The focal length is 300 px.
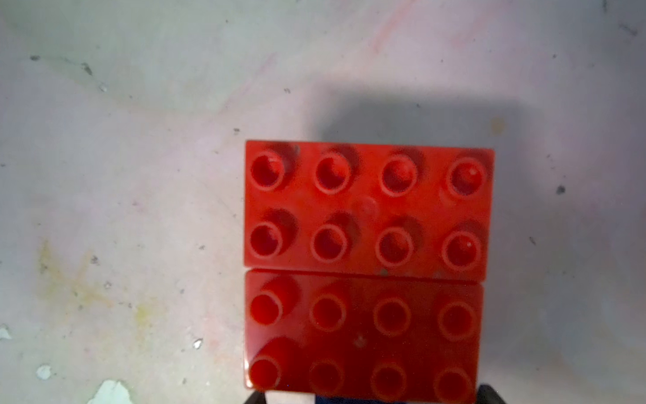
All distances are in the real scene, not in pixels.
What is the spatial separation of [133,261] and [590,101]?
185 mm

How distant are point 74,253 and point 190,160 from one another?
0.203ft

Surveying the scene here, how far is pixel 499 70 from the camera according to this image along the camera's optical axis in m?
0.106

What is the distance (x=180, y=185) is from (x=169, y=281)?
37 millimetres

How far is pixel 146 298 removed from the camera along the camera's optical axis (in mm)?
133

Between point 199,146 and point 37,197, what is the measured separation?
0.072 metres

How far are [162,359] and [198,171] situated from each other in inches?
2.96

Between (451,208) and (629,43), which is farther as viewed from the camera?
(629,43)

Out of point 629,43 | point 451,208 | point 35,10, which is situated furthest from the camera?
point 35,10

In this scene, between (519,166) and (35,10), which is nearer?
(519,166)

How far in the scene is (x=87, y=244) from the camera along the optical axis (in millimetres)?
137

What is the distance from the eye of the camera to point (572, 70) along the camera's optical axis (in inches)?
3.97

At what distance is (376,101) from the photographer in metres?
0.114

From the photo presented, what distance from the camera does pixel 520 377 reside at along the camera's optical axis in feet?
0.341

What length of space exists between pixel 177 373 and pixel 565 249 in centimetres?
16.3

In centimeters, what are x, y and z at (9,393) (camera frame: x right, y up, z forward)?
(-13.5, -7.8, 14.5)

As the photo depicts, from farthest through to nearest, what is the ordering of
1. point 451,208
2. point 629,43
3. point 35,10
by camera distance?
point 35,10
point 629,43
point 451,208

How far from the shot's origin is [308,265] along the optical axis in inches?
3.19

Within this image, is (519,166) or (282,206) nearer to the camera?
(282,206)

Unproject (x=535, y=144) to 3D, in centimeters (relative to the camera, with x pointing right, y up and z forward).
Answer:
(7.9, 2.0, 10.3)

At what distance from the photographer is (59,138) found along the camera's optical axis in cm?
13.9

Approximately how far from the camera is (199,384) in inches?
5.08

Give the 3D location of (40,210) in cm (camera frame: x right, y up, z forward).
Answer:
(-11.4, -0.4, 14.1)
